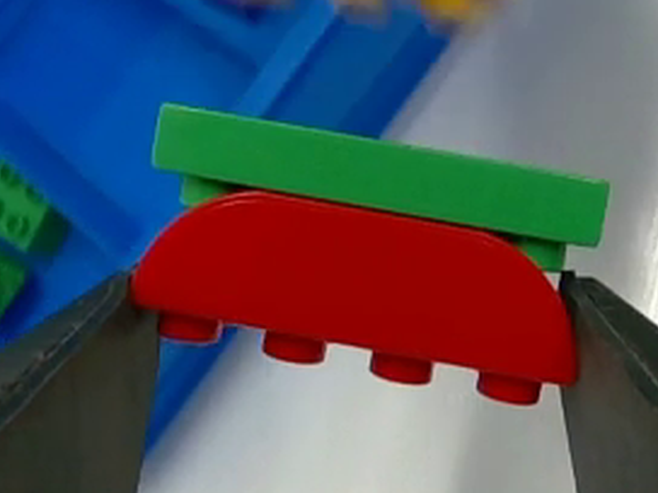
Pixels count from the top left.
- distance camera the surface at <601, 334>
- 11.7 cm
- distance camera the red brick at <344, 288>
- 13.1 cm
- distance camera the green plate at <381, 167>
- 12.9 cm
